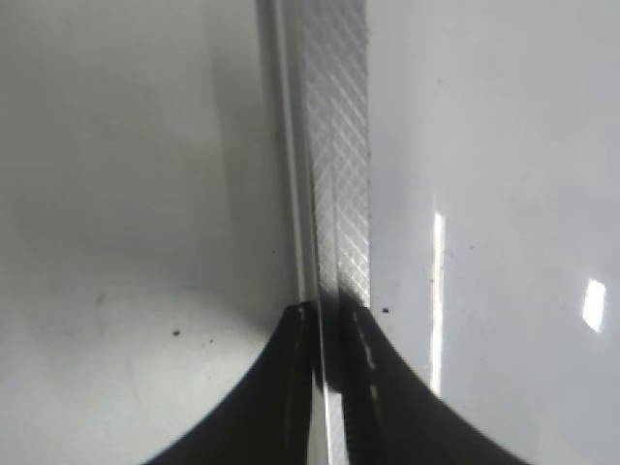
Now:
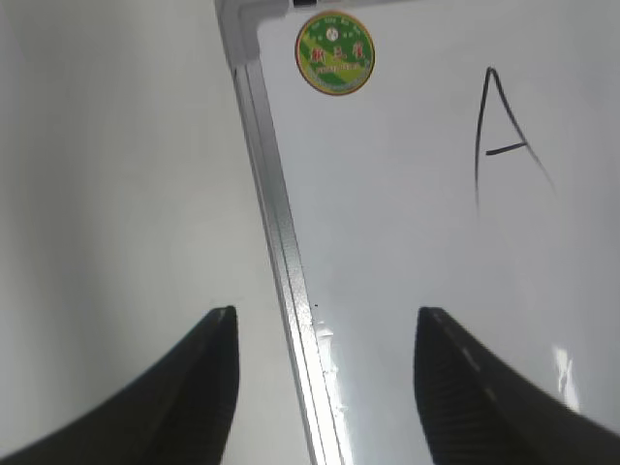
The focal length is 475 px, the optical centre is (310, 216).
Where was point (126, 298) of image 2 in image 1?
out of view
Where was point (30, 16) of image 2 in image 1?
out of view
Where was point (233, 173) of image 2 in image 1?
out of view
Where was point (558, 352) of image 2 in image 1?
out of view
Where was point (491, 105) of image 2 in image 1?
out of view
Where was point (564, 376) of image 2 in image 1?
out of view
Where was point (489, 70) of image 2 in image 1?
out of view
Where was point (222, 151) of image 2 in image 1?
out of view
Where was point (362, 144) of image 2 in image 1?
out of view
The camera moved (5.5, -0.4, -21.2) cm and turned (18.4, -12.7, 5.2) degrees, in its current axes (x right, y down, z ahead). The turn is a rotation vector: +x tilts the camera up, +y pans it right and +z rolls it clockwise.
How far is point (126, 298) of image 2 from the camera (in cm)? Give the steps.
Match in image 1: out of view, so can't triangulate
Depth by eye ≈ 31.1 cm
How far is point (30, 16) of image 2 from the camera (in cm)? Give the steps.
Match in image 1: out of view, so can't triangulate
Depth by eye ≈ 29.9 cm
